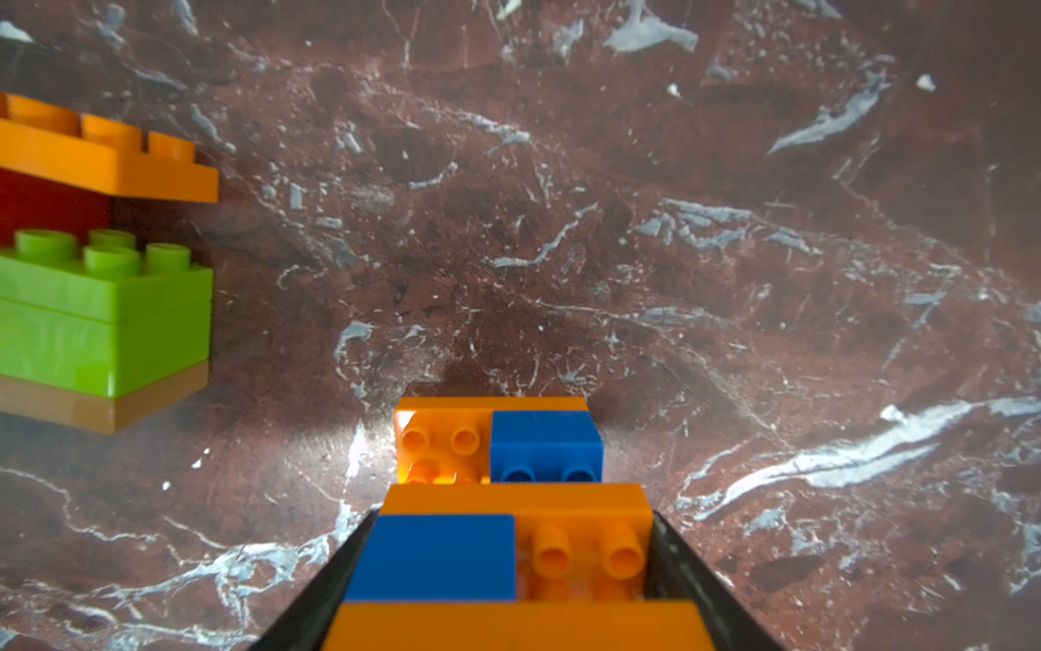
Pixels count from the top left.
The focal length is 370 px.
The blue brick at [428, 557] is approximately 2 centimeters in width.
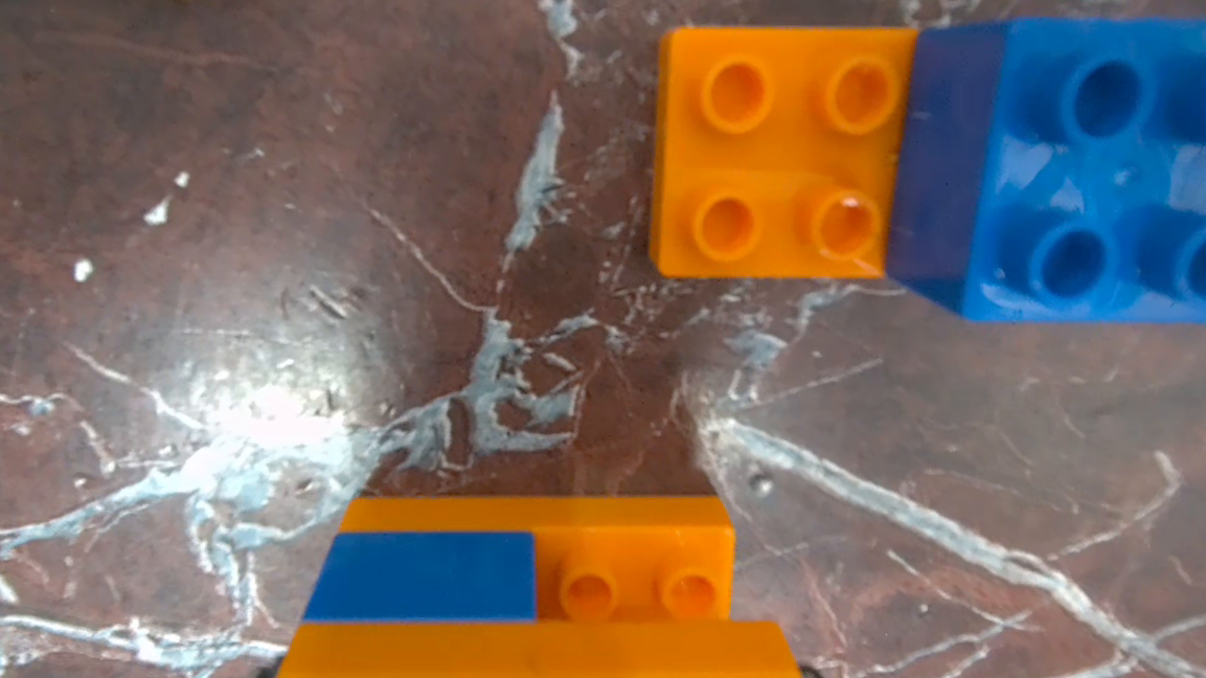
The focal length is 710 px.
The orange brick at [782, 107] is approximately 3 centimeters in width.
